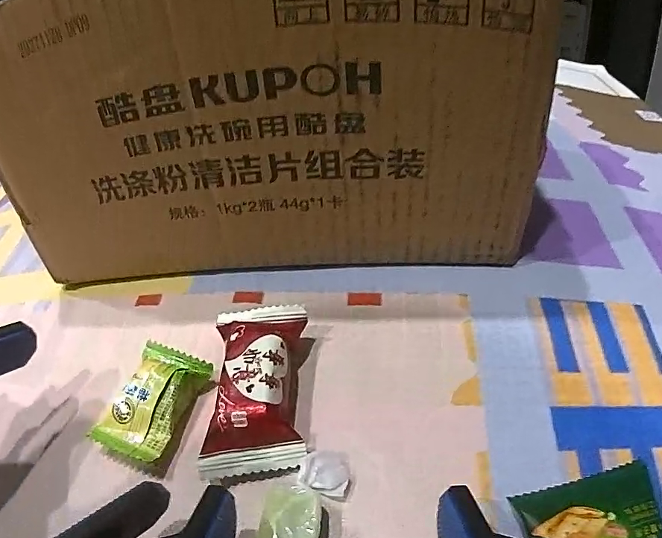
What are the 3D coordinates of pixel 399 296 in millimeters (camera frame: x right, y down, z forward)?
(29, 12, 194)

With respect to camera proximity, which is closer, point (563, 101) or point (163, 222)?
point (163, 222)

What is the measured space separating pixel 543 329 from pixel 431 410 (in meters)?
0.064

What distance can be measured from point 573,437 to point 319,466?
0.295 feet

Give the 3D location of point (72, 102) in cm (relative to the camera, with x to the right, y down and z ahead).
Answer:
(-9.7, -6.9, 14.9)

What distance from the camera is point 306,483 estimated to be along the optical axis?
0.424 feet

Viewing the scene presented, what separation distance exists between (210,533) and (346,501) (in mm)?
54

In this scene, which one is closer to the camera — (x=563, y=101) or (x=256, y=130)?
(x=256, y=130)

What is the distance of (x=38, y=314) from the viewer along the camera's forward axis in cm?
21.0

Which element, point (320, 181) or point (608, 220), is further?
point (608, 220)

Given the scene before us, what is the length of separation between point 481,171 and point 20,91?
0.183 meters

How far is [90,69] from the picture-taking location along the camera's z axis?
5.55 inches

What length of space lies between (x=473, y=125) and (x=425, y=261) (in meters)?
0.069

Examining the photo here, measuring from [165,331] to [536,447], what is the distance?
155mm

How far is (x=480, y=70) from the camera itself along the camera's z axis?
14.1cm

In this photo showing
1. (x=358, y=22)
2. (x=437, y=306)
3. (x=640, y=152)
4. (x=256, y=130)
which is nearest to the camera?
(x=358, y=22)

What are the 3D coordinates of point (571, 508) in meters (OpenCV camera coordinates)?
(0.074, 0.069, 0.112)

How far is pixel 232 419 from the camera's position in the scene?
0.444ft

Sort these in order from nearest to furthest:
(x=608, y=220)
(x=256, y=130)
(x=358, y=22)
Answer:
(x=358, y=22)
(x=256, y=130)
(x=608, y=220)

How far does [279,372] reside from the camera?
148 mm

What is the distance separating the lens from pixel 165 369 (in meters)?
0.155

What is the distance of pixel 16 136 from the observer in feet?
0.512

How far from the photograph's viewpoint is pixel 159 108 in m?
0.154
